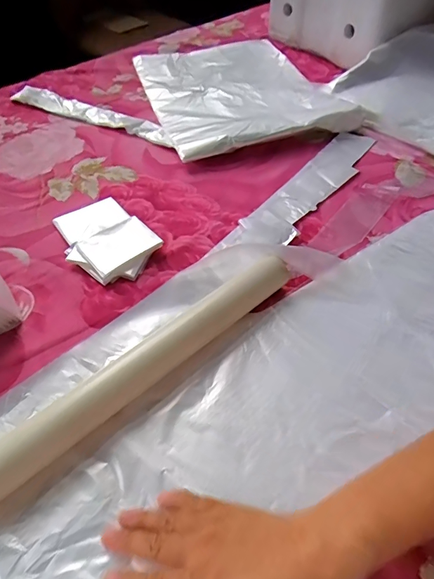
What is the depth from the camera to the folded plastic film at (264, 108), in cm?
74.8
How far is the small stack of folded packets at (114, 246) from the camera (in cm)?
49.8
